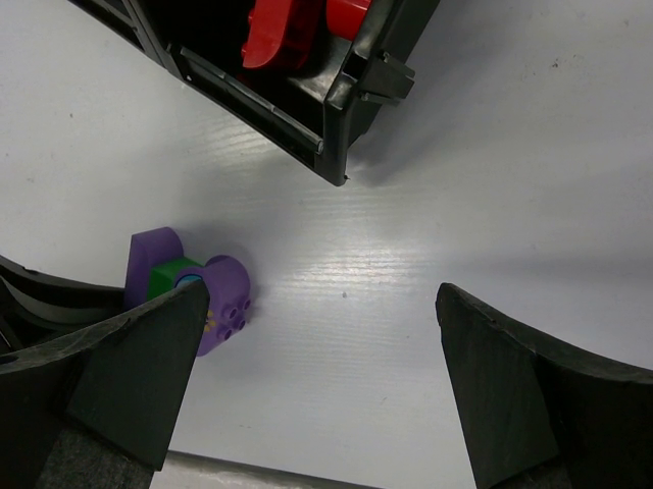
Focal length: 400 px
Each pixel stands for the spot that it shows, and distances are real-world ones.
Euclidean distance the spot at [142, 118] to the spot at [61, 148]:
0.087 meters
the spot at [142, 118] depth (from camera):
0.273 meters
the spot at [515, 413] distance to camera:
0.084 meters
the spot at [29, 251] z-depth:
0.349 meters
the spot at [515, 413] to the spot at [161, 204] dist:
0.264 meters
